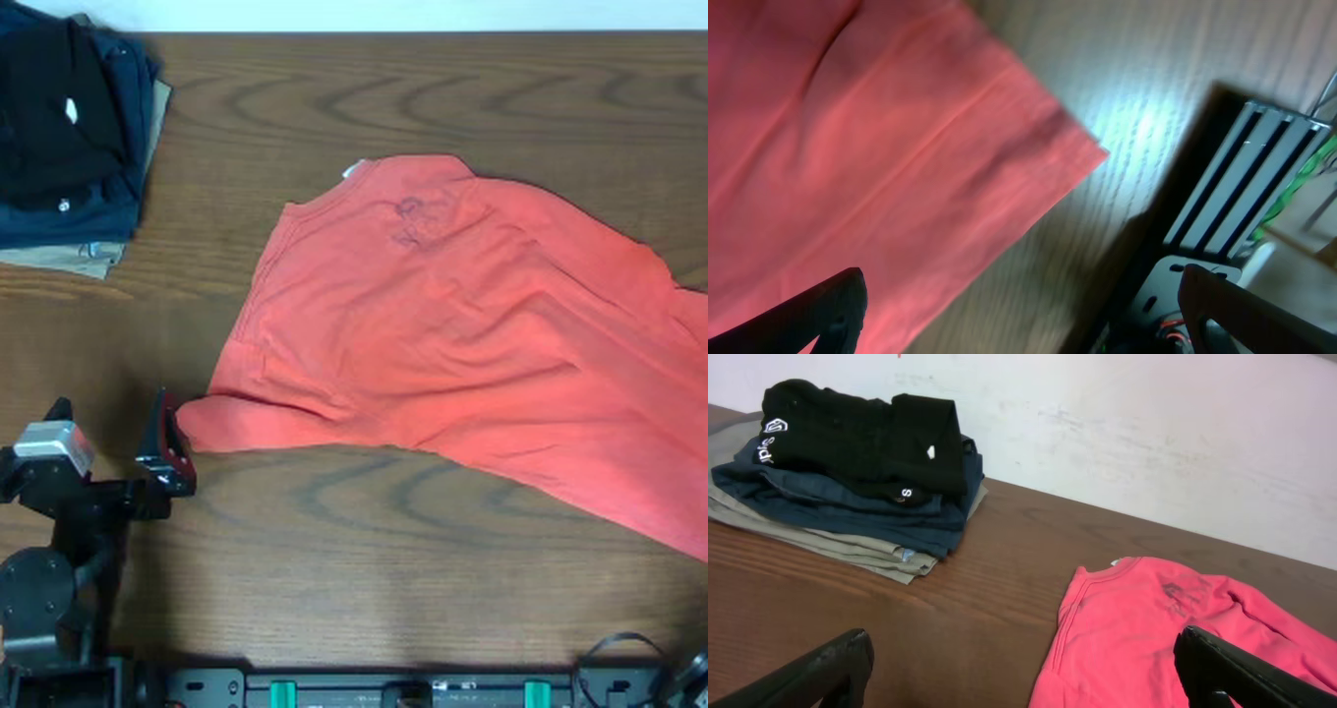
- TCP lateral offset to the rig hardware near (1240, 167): 131 millimetres to the right.
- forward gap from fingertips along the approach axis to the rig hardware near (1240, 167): 103 millimetres.
